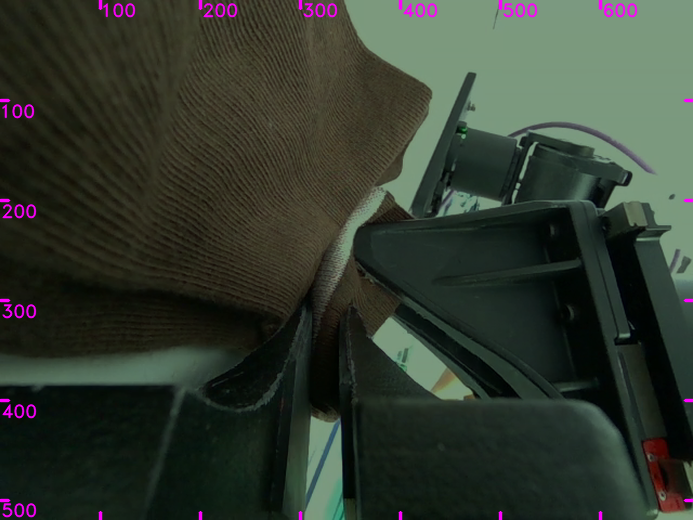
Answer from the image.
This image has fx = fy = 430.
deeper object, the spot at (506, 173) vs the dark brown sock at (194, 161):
the spot at (506, 173)
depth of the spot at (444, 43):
0.288 m
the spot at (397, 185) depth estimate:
0.289 m
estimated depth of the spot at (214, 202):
0.092 m
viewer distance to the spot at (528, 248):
0.156 m
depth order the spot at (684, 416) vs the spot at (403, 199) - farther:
the spot at (403, 199)
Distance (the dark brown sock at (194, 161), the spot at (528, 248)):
0.122 m
